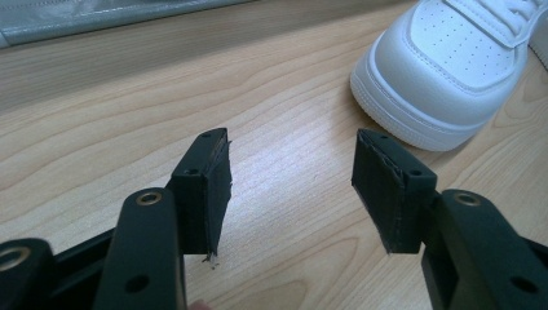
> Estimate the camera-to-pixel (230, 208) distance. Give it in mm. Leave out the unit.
148
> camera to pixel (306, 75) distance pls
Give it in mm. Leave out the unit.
212
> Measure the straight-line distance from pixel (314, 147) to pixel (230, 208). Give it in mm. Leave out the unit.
68
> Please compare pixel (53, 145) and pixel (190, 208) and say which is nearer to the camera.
pixel (190, 208)
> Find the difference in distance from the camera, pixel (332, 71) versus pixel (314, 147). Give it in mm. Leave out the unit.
41
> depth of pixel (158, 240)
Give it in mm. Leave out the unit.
61
